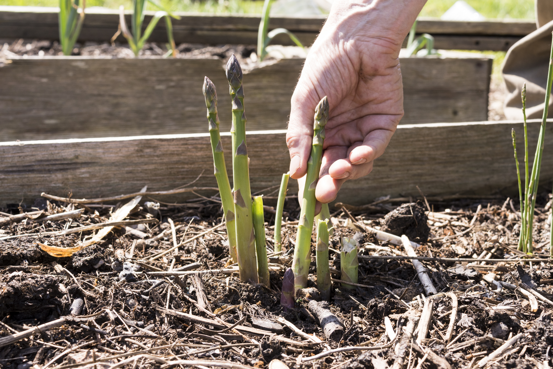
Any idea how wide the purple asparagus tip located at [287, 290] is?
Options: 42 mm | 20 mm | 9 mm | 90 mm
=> 9 mm
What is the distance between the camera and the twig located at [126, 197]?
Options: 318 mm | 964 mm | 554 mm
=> 554 mm
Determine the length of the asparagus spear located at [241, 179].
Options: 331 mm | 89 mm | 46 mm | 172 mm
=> 172 mm
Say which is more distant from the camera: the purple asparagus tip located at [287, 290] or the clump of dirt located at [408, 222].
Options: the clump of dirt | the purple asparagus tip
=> the clump of dirt
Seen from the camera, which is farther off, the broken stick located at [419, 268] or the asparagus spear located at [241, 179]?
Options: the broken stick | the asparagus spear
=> the broken stick
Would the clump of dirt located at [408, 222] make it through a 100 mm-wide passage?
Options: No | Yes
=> Yes
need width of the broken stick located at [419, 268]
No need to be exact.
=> 8 mm
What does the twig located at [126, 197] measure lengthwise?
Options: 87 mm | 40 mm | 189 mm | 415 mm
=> 189 mm
